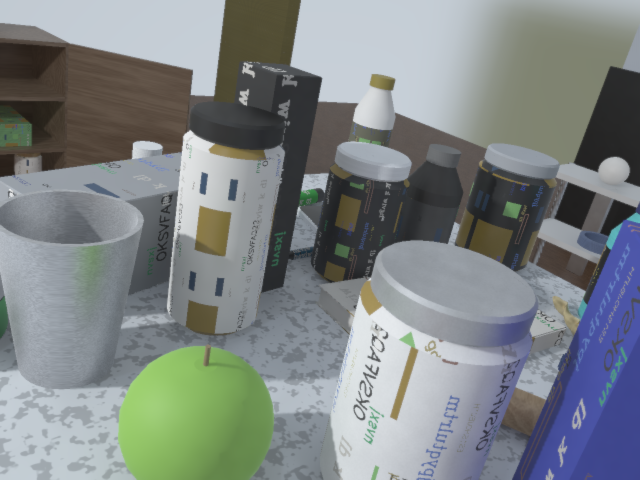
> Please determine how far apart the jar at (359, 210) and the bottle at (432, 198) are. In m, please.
0.094 meters
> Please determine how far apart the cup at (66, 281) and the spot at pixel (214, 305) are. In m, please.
0.113 meters
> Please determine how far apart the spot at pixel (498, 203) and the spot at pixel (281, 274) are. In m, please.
0.238 meters
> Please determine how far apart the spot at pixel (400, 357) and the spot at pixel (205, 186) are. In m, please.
0.173 meters
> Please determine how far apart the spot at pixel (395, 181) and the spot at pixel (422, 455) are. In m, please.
0.260 meters
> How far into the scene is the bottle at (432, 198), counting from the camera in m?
0.531 meters
